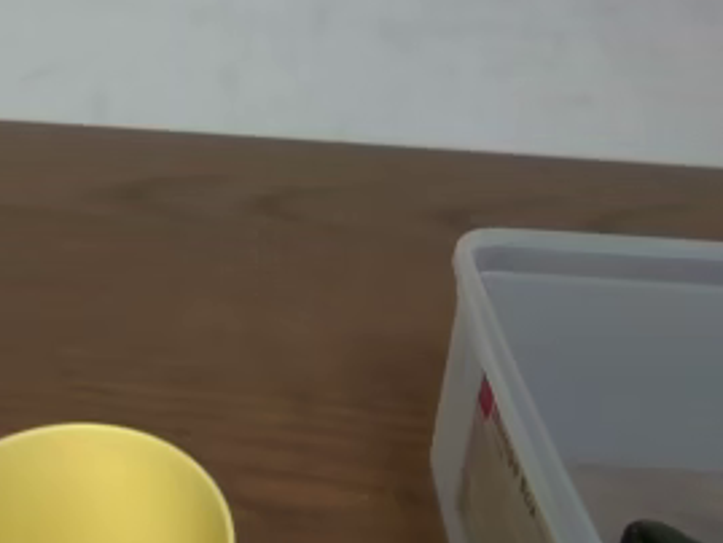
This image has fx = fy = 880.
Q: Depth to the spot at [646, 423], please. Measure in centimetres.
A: Maybe 36.9 centimetres.
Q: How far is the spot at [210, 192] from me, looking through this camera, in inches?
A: Estimated at 20.9 inches.
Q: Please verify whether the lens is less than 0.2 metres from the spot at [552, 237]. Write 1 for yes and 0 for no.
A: 0
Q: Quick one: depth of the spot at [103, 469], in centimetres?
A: I'd say 22.6 centimetres.
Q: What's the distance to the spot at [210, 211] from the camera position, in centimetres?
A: Around 51.1 centimetres.
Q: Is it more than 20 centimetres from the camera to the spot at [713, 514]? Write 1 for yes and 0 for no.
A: 1
